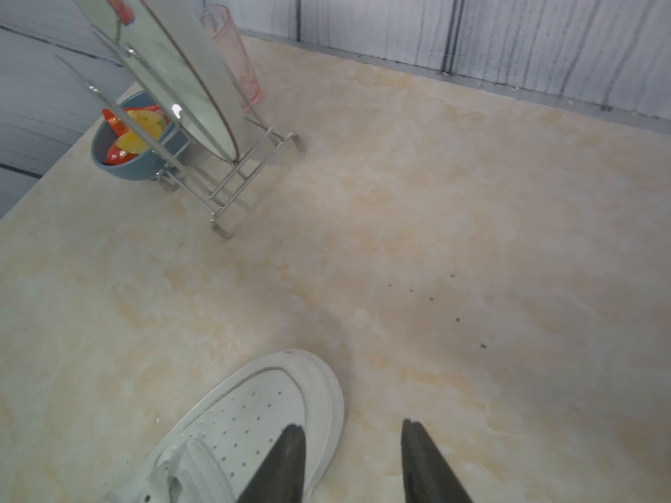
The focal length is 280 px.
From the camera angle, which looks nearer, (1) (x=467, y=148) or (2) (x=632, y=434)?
(2) (x=632, y=434)

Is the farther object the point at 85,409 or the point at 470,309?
the point at 85,409

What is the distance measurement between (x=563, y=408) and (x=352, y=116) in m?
0.302

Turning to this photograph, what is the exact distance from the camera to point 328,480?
0.181 metres

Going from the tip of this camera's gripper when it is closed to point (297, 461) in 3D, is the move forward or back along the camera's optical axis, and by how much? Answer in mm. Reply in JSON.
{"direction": "back", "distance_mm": 18}

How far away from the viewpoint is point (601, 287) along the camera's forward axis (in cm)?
17.9

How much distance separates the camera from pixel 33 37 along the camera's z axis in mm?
448

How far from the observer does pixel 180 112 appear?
0.272 meters

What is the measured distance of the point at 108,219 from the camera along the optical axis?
372 millimetres

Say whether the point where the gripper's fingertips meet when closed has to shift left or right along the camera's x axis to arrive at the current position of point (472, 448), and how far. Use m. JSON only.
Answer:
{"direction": "right", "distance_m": 0.079}

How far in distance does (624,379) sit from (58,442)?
44.7 cm

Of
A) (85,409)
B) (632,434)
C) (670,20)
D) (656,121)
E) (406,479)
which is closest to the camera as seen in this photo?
(406,479)

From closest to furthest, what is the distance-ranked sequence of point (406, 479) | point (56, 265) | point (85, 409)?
point (406, 479), point (85, 409), point (56, 265)

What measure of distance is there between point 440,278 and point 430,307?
0.91 inches

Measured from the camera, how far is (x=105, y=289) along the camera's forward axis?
324 mm

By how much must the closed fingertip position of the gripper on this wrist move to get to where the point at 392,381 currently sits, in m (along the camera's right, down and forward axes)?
(0.034, 0.031, 0.103)

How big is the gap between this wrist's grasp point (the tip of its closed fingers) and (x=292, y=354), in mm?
105

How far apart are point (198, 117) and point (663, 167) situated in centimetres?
36.2

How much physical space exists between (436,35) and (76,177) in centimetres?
50.4

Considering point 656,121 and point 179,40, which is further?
point 656,121

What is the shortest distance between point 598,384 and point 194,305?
31.9 cm

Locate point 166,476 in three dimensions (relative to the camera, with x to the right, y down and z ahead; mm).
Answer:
(-91, 114, 153)

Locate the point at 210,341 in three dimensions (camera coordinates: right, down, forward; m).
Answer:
(-0.110, 0.076, 0.255)

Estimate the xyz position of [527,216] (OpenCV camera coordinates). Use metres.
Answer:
(0.152, -0.025, 0.214)

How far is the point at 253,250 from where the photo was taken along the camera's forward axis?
0.925 ft

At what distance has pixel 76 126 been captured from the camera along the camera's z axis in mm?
506

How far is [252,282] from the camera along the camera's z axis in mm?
267
